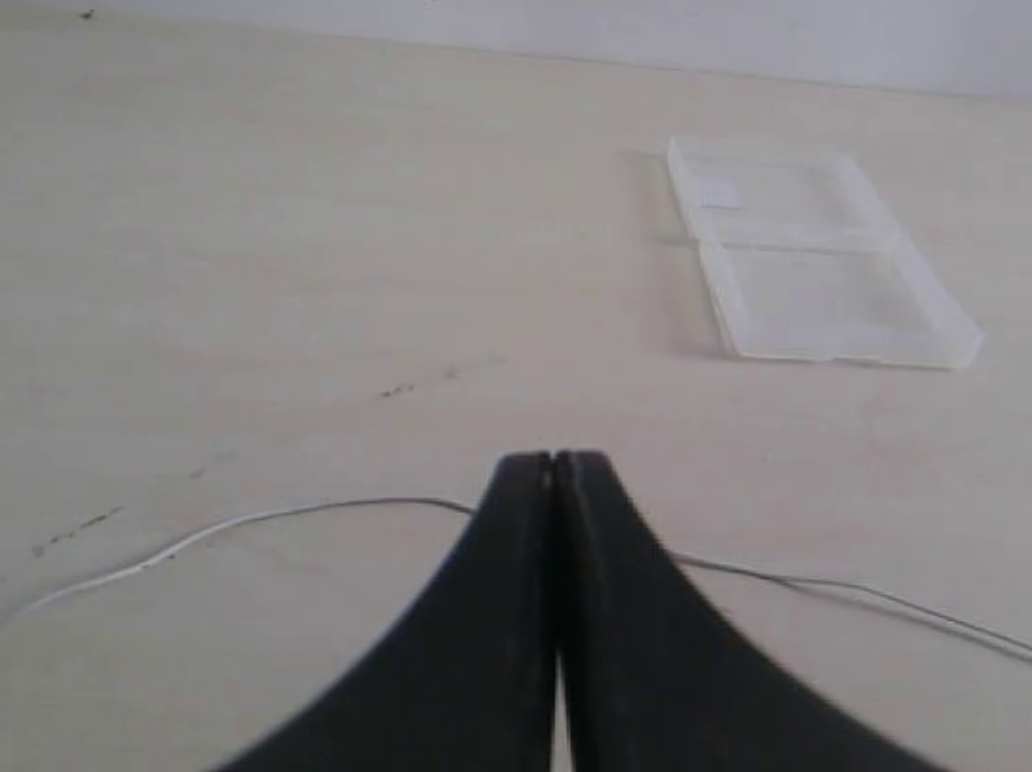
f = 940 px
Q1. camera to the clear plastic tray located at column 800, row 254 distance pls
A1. Around 495 mm.

